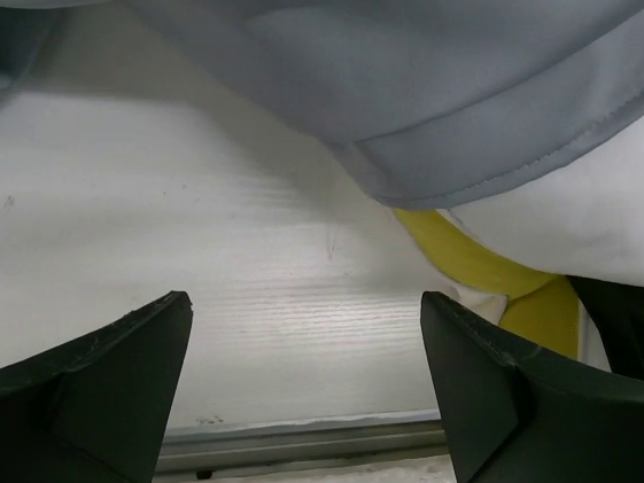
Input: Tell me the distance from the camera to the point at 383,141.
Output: 5.8 in
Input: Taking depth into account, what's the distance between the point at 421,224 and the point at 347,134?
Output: 2.7 in
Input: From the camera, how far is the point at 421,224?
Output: 8.0 in
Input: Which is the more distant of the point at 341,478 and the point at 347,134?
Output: The point at 341,478
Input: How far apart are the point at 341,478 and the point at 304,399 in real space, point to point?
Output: 2.3 in
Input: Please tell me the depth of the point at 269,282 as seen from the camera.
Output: 8.9 in
